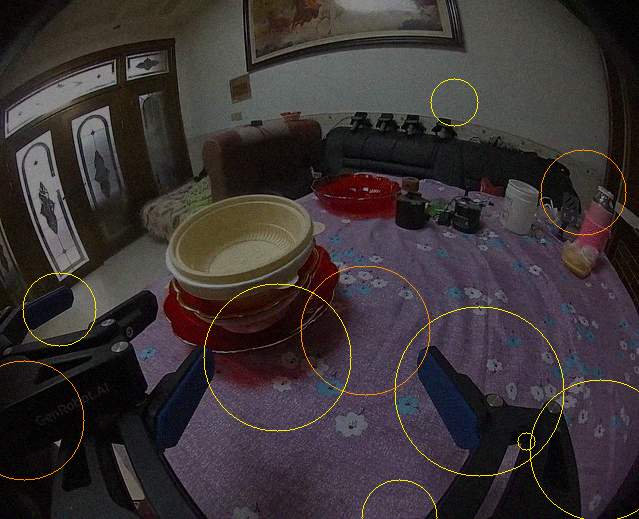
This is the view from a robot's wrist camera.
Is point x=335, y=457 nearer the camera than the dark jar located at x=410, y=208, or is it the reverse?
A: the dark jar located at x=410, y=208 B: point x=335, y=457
B
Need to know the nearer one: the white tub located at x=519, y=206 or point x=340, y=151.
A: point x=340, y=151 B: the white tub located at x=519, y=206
B
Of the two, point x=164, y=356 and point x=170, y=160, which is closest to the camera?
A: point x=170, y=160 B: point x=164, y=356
B
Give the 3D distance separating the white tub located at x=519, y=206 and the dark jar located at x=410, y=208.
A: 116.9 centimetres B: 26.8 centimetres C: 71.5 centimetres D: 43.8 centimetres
B
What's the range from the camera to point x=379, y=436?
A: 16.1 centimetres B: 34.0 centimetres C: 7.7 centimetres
A
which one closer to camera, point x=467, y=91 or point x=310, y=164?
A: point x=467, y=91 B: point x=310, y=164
A
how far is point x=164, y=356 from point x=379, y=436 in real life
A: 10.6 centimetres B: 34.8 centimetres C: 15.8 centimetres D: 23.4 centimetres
D
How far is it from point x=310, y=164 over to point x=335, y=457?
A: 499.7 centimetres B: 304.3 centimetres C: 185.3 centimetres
C
